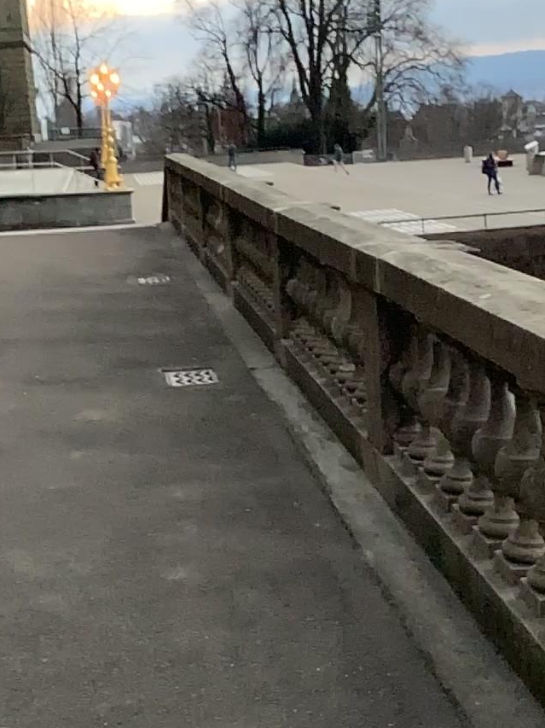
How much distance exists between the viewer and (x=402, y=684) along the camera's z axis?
3968 mm

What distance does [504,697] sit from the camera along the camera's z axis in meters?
3.85

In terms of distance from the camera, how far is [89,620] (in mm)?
4537

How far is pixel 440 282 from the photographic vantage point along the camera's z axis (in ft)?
14.5

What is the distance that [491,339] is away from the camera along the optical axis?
391 centimetres

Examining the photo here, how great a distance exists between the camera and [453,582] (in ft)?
15.4
